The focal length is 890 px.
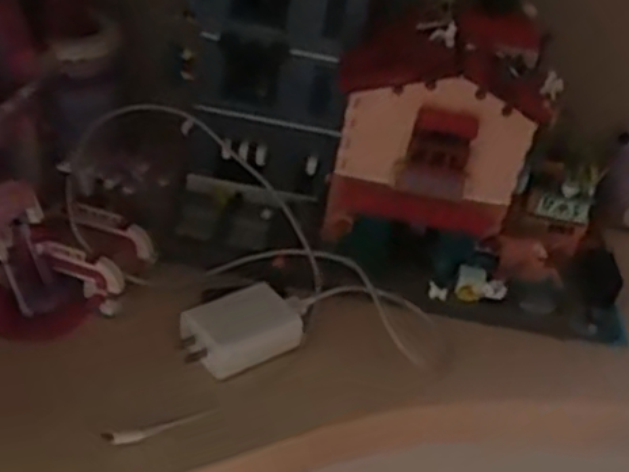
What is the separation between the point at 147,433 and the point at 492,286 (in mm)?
250

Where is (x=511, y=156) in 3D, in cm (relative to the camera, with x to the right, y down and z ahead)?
(12.1, -4.9, 55.4)

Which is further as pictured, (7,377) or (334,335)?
(334,335)

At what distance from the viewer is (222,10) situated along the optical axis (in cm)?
58.0

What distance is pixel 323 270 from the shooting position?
0.585m

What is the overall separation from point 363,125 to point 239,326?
0.144 m

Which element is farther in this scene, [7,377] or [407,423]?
[407,423]

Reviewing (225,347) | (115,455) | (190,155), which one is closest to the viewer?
(115,455)

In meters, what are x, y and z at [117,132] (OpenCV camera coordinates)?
(-0.137, -0.072, 0.614)

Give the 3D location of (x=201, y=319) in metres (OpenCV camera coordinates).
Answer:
(-0.067, 0.049, 0.526)

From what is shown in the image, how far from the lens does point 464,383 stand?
1.814 feet

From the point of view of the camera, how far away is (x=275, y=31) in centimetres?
57.3

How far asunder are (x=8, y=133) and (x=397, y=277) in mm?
270

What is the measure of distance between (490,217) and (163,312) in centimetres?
21.7

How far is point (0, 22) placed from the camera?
0.509 meters

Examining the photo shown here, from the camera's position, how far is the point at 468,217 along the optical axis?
57.5cm

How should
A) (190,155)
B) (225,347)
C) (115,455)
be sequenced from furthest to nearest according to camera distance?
(190,155) > (225,347) > (115,455)

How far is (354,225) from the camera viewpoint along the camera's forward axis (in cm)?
59.0

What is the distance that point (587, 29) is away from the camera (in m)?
0.754

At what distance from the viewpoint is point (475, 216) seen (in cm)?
57.5

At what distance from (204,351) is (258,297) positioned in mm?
57

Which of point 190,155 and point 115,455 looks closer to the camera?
point 115,455

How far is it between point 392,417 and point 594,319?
0.550ft
